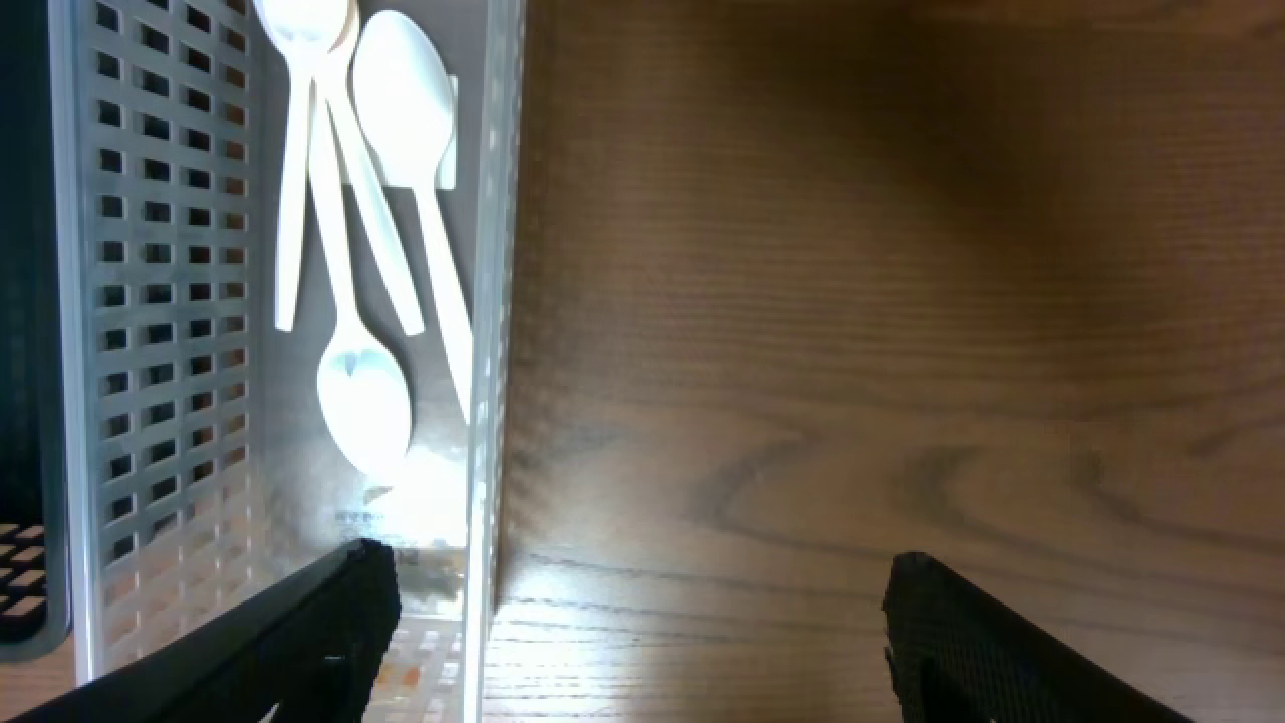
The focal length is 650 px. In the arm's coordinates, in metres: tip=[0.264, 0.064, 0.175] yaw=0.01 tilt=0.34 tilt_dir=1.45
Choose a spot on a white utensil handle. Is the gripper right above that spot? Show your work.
White utensil handle: pixel (376, 213)
Going straight down, the gripper lands at: (618, 398)
Error right in the image ≈ -0.098 m
Error up in the image ≈ 0.076 m
Image right, in the arm's axes = (cos(yaw), sin(yaw)) = (cos(0.01), sin(0.01)) = (1.000, 0.010)
Image up, in the arm's axes = (-sin(yaw), cos(yaw)) = (-0.010, 1.000)
Move = error right × image right + error up × image up = -0.098 × (1.000, 0.010) + 0.076 × (-0.010, 1.000) = (-0.099, 0.075) m
Target = tip + move = (0.264, 0.064) + (-0.099, 0.075) = (0.165, 0.139) m
Length of the move = √((-0.099)² + 0.075²) = 0.124 m
Lined up (within 0.02 m)? 0.124 ≥ 0.02, so no
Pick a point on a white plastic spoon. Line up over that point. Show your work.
White plastic spoon: pixel (364, 392)
Going straight down, the gripper lands at: (618, 398)
Error right in the image ≈ -0.106 m
Error up in the image ≈ 0.003 m
Image right, in the arm's axes = (cos(yaw), sin(yaw)) = (cos(0.01), sin(0.01)) = (1.000, 0.010)
Image up, in the arm's axes = (-sin(yaw), cos(yaw)) = (-0.010, 1.000)
Move = error right × image right + error up × image up = -0.106 × (1.000, 0.010) + 0.003 × (-0.010, 1.000) = (-0.106, 0.002) m
Target = tip + move = (0.264, 0.064) + (-0.106, 0.002) = (0.158, 0.066) m
Length of the move = √((-0.106)² + 0.002²) = 0.106 m
Lined up before moving (within 0.02 m)? 0.106 ≥ 0.02, so no
